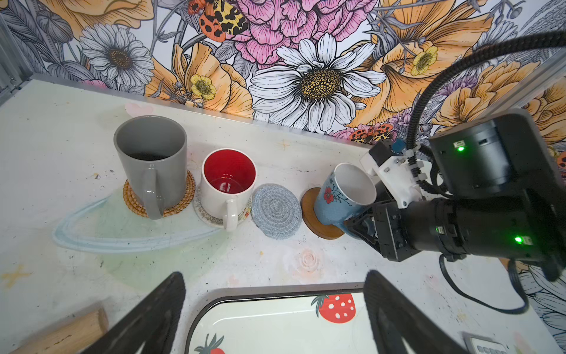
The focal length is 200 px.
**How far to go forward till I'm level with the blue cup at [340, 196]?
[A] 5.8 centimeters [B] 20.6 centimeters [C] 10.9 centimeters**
B

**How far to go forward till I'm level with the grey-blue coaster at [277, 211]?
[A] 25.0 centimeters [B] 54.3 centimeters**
A

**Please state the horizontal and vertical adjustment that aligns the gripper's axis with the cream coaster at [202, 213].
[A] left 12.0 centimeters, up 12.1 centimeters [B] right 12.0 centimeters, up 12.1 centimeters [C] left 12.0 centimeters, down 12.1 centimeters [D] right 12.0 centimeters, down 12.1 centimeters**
C

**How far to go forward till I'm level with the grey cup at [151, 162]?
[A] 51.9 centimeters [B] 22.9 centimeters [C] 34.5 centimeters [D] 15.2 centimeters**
D

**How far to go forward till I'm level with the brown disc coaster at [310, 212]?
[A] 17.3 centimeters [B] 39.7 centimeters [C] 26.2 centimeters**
C

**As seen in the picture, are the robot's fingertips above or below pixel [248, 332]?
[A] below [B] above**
B

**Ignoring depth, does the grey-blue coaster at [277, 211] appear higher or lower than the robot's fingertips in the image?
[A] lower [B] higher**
B

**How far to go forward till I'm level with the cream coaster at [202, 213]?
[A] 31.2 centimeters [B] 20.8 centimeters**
B

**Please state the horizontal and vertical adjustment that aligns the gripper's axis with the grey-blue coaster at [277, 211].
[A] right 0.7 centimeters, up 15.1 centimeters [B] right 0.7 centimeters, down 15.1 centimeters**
B

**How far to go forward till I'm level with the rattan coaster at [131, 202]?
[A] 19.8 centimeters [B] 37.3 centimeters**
A

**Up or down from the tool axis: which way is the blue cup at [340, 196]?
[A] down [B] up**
A

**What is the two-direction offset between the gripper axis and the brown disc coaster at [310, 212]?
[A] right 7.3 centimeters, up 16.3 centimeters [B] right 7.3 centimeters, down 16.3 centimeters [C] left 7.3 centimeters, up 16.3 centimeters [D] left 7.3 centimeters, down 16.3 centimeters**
B

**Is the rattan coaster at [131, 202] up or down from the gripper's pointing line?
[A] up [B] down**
B

